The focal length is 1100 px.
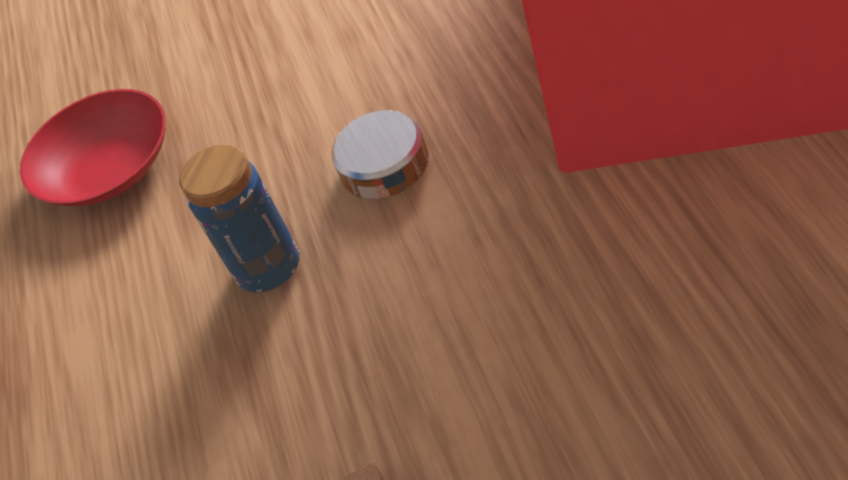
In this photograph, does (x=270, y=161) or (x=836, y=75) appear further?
(x=270, y=161)

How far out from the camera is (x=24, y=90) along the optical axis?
123.1 centimetres

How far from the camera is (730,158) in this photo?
922mm

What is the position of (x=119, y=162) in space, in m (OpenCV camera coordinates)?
(-0.307, -0.078, 1.106)

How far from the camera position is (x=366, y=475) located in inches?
31.18

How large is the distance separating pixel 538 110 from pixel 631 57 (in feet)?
0.557

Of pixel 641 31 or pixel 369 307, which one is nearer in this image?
pixel 641 31

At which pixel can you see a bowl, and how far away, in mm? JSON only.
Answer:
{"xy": [94, 148], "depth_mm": 1129}

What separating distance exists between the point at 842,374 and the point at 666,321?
13.1cm

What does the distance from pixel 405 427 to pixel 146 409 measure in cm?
22.6

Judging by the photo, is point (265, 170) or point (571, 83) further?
point (265, 170)

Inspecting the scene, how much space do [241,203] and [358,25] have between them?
0.357 meters

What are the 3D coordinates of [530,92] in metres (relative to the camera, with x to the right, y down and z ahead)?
(0.100, -0.138, 1.031)

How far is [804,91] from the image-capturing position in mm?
879

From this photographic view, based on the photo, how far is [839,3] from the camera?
812mm

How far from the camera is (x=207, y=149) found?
89.0cm

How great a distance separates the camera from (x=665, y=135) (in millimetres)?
920

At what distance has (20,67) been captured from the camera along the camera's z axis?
1.261m
